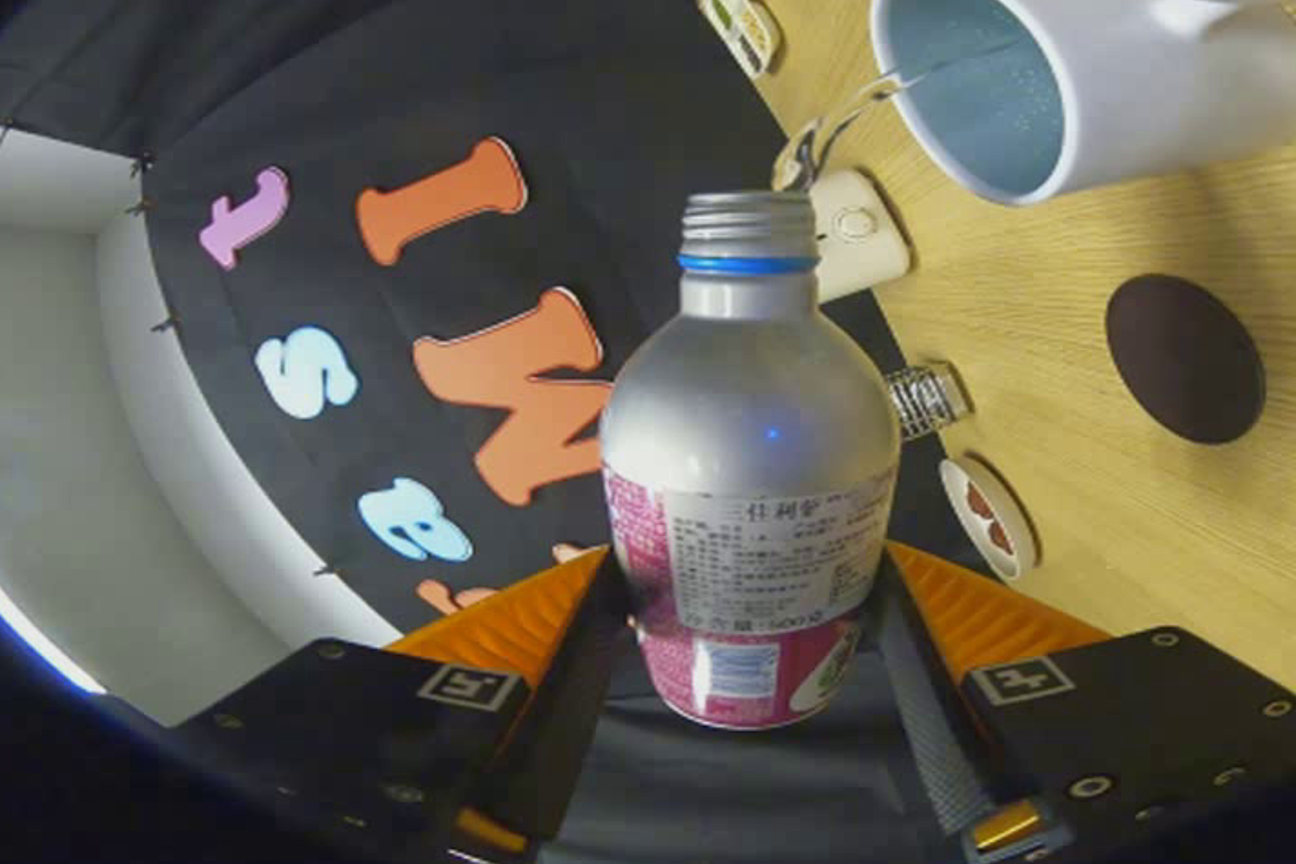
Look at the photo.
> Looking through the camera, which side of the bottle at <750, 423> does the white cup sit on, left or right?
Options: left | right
right
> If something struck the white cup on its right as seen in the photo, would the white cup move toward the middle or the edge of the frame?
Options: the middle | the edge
the middle
